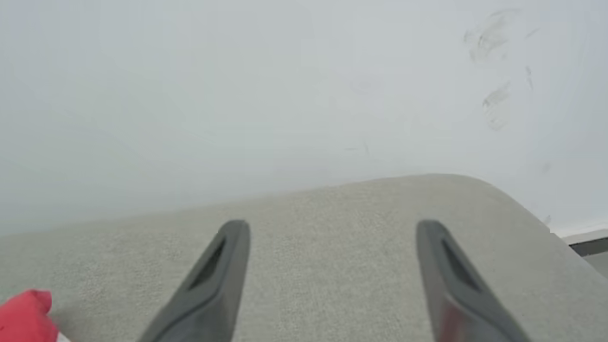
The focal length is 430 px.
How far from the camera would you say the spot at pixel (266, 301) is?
31.5 cm
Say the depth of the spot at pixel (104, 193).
60.9 cm
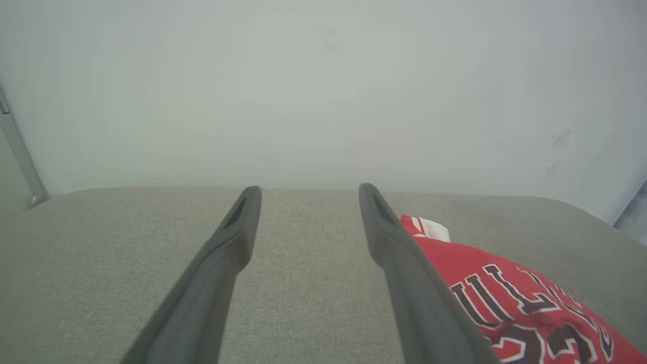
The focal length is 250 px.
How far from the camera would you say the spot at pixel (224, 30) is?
48.0 cm
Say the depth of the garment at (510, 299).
18.8 cm
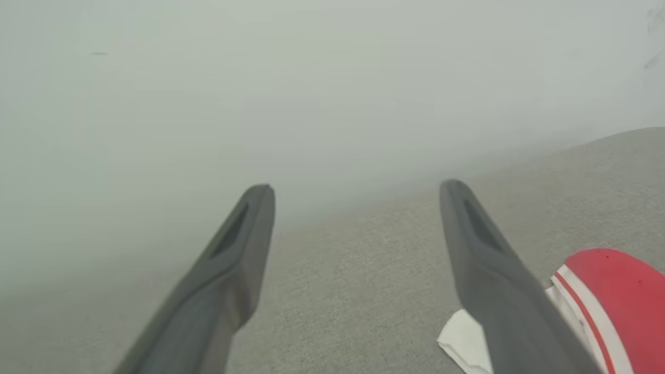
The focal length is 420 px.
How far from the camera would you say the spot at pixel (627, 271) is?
27.8 cm
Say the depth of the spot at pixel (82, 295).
38.1 cm
